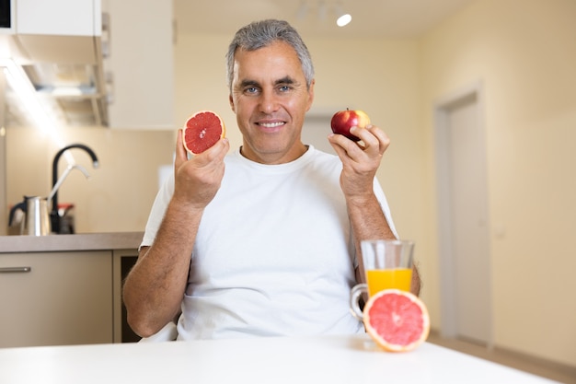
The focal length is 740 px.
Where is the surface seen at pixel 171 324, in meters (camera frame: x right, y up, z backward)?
(-0.26, -0.30, -1.67)

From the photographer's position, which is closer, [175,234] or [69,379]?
[69,379]

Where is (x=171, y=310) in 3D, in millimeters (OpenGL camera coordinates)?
(-251, -256, -1597)

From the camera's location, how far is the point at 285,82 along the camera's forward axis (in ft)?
5.63

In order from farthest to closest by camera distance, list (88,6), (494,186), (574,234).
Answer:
(494,186) > (574,234) > (88,6)

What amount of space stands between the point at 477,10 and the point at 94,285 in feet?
13.9

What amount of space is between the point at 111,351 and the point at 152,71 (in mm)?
3370

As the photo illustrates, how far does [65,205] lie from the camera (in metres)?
4.13

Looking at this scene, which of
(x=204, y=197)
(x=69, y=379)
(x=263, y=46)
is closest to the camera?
(x=69, y=379)

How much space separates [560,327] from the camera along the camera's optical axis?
14.6 feet

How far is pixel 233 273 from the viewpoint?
1572 millimetres

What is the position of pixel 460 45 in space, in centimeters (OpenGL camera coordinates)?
(136, 116, -586)

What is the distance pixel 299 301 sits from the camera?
1.54m

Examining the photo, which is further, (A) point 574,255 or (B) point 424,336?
(A) point 574,255

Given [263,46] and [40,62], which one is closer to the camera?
[263,46]

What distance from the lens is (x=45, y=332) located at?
2.22m

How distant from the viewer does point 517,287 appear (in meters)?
4.99

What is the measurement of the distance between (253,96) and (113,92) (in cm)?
273

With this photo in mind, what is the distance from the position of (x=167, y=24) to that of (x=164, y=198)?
2748 mm

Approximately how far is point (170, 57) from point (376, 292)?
3.42 metres

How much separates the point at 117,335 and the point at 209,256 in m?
0.81

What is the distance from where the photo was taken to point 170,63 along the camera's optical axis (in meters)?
4.23

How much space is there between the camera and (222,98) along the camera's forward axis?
20.9 ft
